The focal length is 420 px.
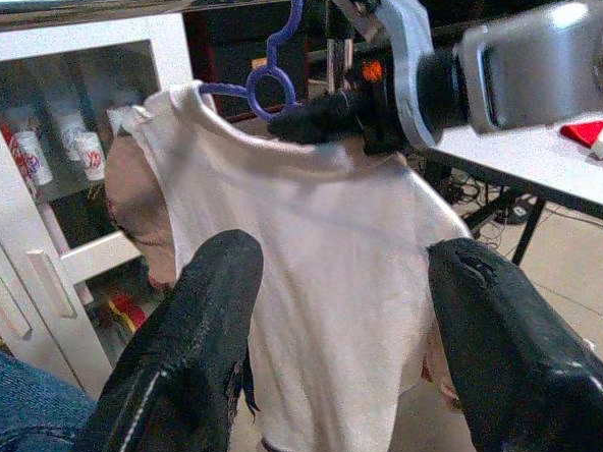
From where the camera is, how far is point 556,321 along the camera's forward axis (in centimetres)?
6.5

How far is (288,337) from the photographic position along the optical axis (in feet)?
1.344

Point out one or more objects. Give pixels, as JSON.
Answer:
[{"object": "purple plastic hanger", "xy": [275, 75]}]

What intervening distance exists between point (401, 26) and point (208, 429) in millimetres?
217

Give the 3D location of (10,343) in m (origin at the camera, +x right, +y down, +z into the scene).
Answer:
(-0.494, 0.200, 0.701)

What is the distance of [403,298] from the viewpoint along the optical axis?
1.138 feet

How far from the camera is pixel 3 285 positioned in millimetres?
655

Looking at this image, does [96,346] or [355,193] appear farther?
[96,346]

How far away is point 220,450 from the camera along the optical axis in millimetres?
72

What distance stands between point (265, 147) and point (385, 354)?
21.5 centimetres

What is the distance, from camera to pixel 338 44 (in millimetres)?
333

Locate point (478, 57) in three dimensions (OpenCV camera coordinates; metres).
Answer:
(0.089, -0.085, 0.205)

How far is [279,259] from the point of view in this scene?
372mm

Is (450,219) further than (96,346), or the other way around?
(96,346)

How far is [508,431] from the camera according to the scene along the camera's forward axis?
0.212 ft

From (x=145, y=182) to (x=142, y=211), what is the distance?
0.038 m

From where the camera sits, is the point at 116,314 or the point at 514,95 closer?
the point at 514,95

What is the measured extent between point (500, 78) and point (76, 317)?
2.643 ft
